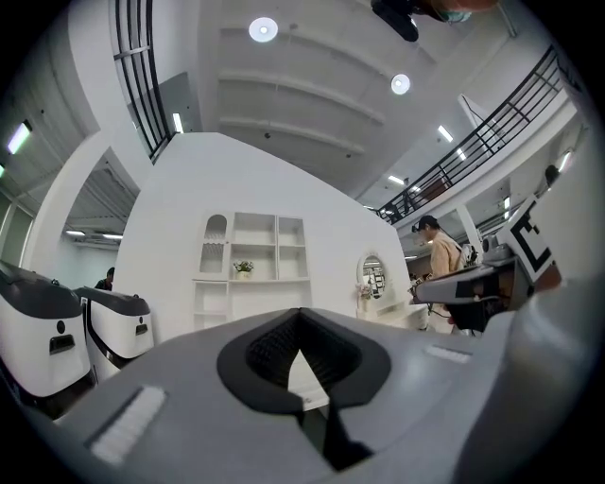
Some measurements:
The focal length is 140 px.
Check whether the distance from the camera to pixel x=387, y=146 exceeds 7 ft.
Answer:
Yes.
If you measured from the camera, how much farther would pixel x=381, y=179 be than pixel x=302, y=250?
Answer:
13.4 ft.
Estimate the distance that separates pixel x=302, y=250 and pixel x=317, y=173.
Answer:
17.5 ft.
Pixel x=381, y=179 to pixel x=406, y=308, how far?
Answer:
19.0 ft.
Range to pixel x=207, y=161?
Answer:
5.3 ft.
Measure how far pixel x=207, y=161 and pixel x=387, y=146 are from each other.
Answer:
19.5 ft.
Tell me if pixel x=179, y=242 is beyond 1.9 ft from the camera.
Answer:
Yes.
